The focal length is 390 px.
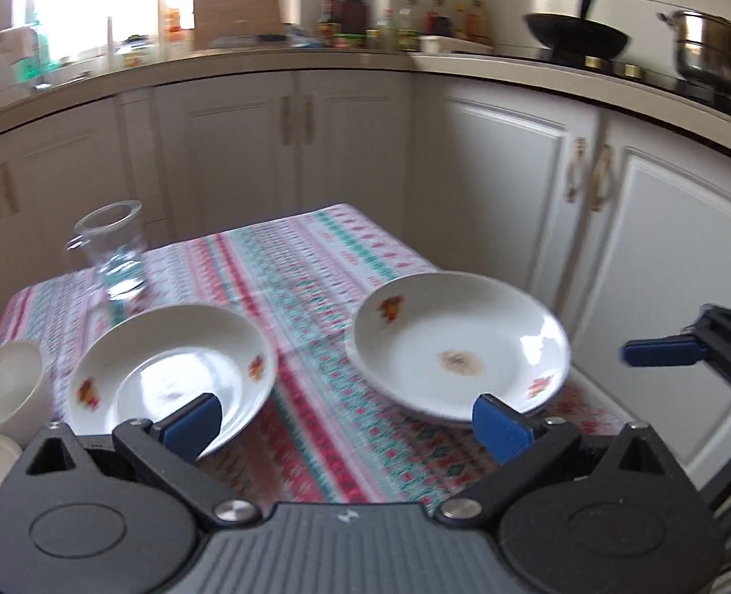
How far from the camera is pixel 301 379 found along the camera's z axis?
31.5 centimetres

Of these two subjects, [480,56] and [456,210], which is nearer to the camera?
[480,56]

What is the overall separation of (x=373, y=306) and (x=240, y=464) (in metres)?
0.175

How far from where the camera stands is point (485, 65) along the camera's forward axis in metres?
0.762

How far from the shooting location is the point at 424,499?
22.5 centimetres

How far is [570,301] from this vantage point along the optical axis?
818 mm

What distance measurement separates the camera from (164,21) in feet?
3.122

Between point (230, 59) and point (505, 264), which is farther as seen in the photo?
point (505, 264)

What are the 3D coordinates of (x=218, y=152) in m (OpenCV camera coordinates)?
(-0.382, -0.381, 0.915)

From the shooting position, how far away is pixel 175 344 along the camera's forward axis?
1.079ft

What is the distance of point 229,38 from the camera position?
1073 mm

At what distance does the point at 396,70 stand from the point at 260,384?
1.072 m

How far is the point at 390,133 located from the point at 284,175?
1.182 feet

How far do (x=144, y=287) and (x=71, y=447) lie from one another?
0.412 m

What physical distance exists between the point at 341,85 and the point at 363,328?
0.903 meters

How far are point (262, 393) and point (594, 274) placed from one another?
75.7 centimetres

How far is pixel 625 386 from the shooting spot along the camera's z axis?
2.340 ft

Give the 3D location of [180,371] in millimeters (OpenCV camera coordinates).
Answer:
(-163, 65, 309)

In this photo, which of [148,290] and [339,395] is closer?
[339,395]

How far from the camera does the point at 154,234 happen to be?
3.048 ft

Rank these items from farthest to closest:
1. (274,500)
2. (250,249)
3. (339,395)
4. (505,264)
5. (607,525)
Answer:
(505,264)
(250,249)
(339,395)
(274,500)
(607,525)

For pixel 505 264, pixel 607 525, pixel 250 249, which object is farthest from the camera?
pixel 505 264

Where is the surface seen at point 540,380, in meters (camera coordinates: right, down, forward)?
(0.144, 0.067, 0.289)
